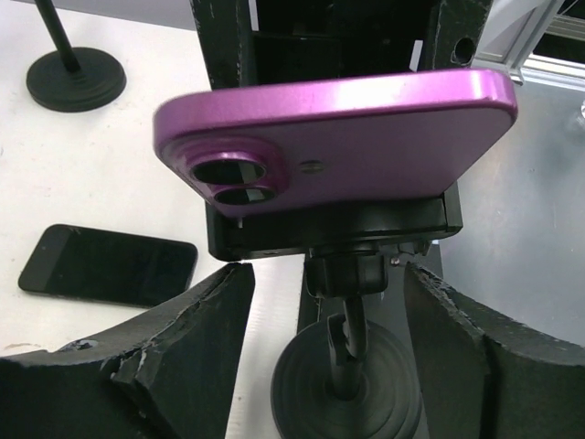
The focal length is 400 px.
How far does the camera sit from the spot at pixel x=305, y=171? Use centimeters. No need to be exact.
=> 10
Please compute the straight-line distance between the spot at pixel x=286, y=34 and the spot at pixel x=299, y=97. Use centimeters. No need to be exact.
=> 12
what depth is the spot at pixel x=286, y=34 at
Use centimeters. No need to be exact.
=> 18
Please tell me the depth of the spot at pixel x=294, y=280 as seen from the camera. Use centimeters. No need to be exact.
=> 39
Is it the case that the spot at pixel x=448, y=140 is closer to the camera than the spot at pixel x=155, y=230? Reply YES or NO.
=> YES.
